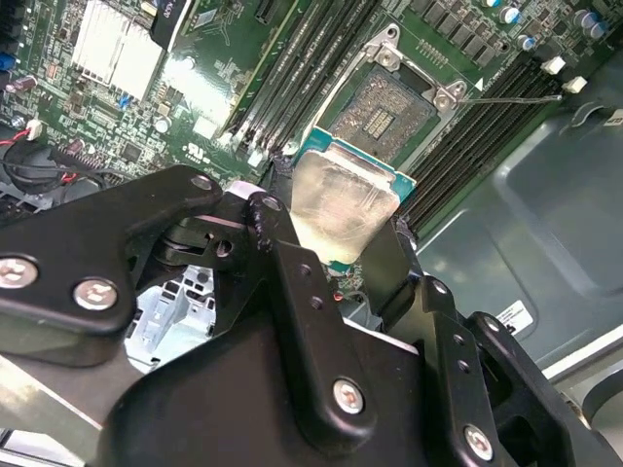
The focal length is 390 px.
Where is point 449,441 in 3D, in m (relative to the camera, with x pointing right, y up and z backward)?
(0.024, -0.036, -0.065)

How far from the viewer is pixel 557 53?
8.61 inches

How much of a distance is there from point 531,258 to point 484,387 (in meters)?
0.16

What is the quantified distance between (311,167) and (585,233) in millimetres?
156

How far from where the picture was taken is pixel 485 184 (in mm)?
279

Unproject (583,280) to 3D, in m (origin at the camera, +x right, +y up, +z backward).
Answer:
(0.133, -0.024, -0.185)

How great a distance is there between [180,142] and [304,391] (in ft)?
0.79

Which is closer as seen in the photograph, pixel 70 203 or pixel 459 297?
pixel 70 203

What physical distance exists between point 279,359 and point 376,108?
21.1 cm

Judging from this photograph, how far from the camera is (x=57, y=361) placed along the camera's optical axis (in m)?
0.06

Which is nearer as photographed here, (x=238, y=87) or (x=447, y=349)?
(x=447, y=349)

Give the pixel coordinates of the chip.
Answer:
[343, 199]

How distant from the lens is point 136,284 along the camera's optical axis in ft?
0.29

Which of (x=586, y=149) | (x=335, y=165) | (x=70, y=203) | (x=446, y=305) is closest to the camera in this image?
(x=70, y=203)

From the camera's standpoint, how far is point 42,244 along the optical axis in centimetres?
6.3

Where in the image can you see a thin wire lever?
[516,100]

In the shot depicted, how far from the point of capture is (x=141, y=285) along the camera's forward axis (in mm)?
91

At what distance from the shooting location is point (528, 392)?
9.3cm

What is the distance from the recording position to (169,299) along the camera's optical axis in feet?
1.04
